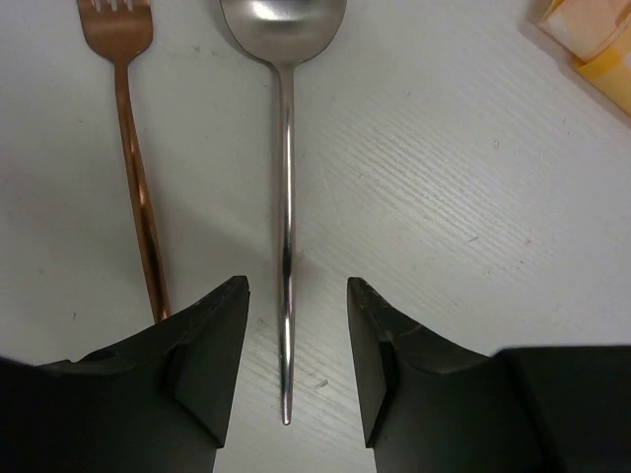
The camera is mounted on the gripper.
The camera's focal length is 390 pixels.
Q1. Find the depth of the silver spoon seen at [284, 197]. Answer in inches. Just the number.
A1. 6.5

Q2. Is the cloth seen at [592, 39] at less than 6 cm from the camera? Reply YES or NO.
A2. NO

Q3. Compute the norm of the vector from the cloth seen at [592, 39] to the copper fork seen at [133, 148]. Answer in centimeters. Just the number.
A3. 19.3

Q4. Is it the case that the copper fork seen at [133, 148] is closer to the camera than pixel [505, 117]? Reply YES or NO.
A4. YES

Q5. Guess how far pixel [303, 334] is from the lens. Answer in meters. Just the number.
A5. 0.179

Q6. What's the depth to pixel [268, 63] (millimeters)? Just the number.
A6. 157

